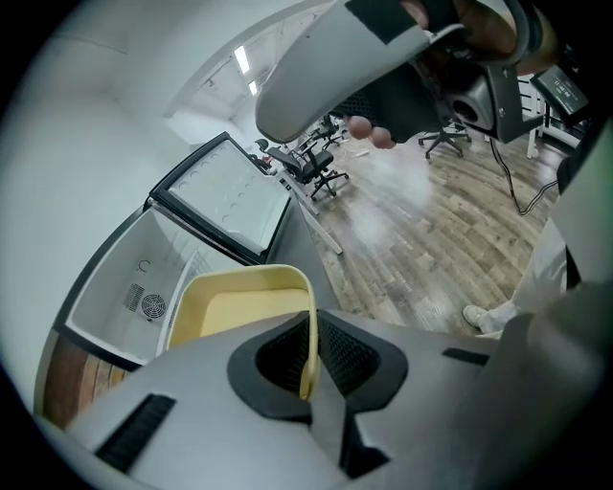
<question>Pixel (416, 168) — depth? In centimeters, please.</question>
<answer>roughly 129.2 centimeters</answer>
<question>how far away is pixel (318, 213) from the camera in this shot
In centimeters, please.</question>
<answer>roughly 194.6 centimeters</answer>
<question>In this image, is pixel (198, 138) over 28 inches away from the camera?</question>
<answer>yes</answer>
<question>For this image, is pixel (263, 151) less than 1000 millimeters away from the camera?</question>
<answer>no</answer>
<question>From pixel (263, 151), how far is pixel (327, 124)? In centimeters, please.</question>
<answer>roughly 198.5 centimeters</answer>
